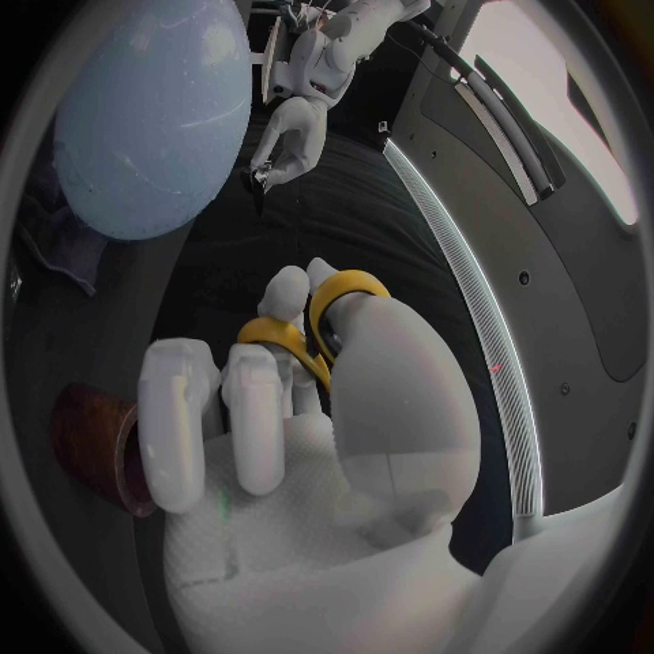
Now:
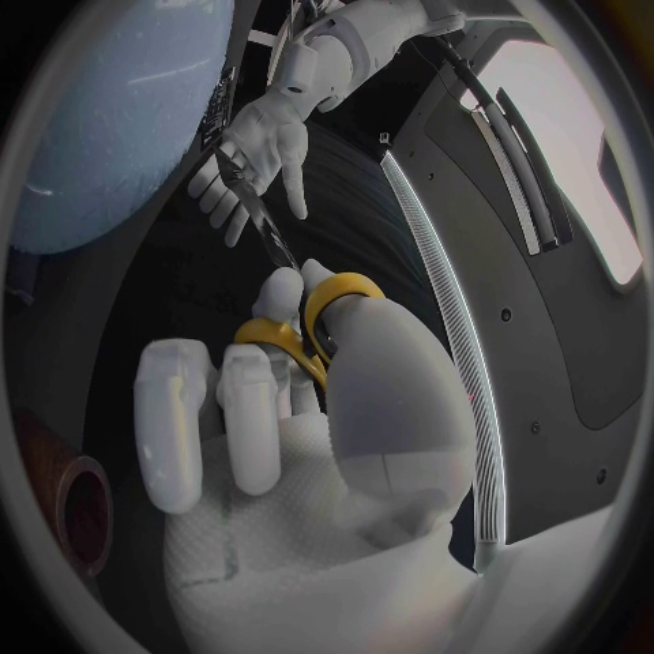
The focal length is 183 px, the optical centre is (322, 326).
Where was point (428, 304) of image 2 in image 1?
[445, 281]
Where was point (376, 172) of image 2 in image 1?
[380, 162]
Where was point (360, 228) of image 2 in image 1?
[371, 218]
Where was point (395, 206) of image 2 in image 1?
[403, 191]
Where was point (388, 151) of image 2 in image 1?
[389, 139]
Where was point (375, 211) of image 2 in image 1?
[383, 200]
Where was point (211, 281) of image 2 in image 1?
[239, 287]
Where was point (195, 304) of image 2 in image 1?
[227, 309]
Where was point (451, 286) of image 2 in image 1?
[467, 259]
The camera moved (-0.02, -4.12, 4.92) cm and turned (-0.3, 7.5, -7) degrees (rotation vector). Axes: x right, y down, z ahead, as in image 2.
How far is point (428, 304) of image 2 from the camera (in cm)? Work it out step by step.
In image 1: (445, 281)
Lens distortion: too large to triangulate
Depth ≈ 119.9 cm
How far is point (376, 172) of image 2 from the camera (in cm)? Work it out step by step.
In image 1: (380, 162)
Lens distortion: too large to triangulate
Depth ≈ 180.2 cm
